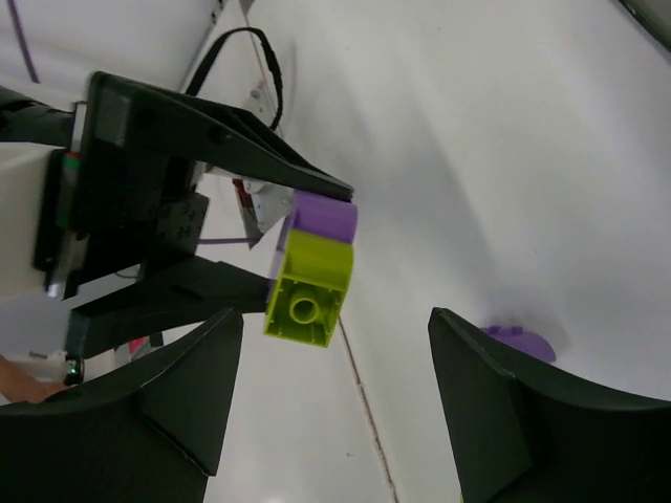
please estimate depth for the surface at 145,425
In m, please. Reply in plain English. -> Along the camera's viewing axis, the surface at 145,425 is 0.074 m out.
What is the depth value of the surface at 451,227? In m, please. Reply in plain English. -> Measured from the camera, the surface at 451,227 is 0.346 m away.
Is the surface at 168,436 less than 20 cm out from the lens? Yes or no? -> yes
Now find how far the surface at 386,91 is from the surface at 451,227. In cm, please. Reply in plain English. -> A straight line from the surface at 451,227 to the surface at 386,91 would be 15.9 cm long.
